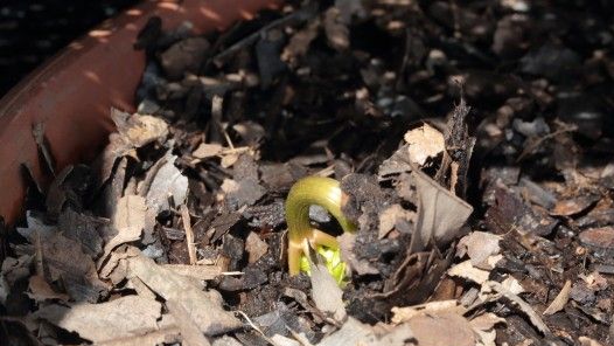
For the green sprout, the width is two centimetres.
